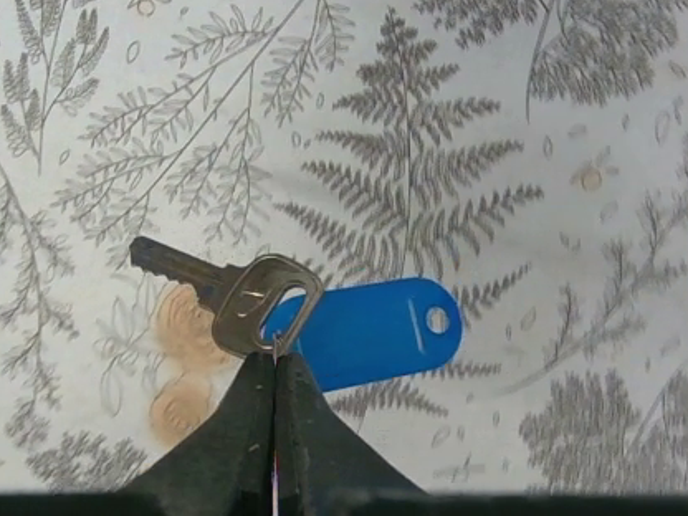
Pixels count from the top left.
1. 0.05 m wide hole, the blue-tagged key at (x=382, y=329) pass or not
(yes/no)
yes
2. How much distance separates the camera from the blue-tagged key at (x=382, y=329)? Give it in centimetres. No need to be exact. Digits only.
16
